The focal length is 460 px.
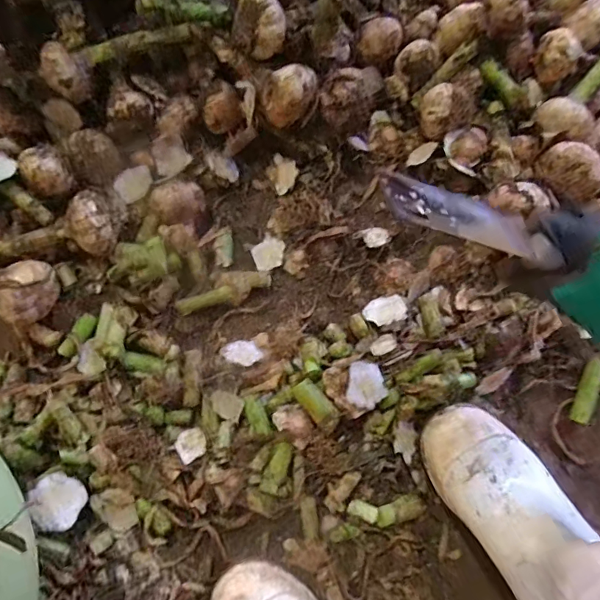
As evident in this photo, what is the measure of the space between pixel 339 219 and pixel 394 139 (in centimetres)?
11.8

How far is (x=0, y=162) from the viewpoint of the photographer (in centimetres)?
48.4

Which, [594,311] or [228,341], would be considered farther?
[228,341]

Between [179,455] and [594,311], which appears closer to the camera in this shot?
[594,311]

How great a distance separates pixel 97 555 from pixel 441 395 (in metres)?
0.368

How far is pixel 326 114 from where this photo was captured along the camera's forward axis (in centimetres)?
49.9

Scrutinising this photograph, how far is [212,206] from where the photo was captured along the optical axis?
1.732ft

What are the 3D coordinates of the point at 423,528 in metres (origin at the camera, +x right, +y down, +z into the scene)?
(0.122, 0.227, 0.461)

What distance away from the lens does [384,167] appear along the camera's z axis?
53.8 cm

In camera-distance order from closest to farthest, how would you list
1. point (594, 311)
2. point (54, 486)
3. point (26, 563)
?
1. point (594, 311)
2. point (26, 563)
3. point (54, 486)

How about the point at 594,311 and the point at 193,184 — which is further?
the point at 193,184

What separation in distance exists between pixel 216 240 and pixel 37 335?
0.216 metres

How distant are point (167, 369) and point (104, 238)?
0.150 meters

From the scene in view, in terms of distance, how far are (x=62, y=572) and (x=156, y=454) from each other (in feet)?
0.460

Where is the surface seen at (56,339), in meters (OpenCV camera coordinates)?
(-0.260, 0.042, 0.494)

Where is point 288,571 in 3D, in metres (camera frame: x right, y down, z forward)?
(-0.011, 0.265, 0.453)

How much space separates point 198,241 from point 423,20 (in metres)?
0.363

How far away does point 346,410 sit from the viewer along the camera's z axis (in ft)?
1.468

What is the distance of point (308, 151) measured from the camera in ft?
1.743

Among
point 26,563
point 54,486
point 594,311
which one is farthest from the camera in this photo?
point 54,486

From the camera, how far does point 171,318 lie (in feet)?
1.643

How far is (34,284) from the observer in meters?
0.459

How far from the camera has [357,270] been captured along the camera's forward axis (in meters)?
0.512
